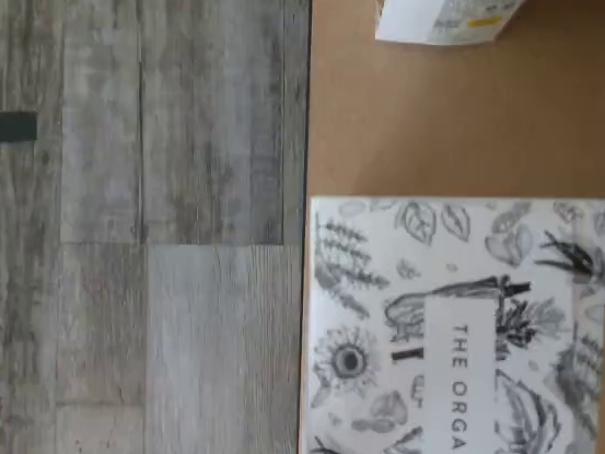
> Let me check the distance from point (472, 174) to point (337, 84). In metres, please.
0.079 m
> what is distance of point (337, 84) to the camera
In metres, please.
0.325 m
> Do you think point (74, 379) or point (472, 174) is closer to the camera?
Point (472, 174)
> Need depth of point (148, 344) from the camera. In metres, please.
0.400 m
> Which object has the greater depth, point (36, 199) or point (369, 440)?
Point (36, 199)
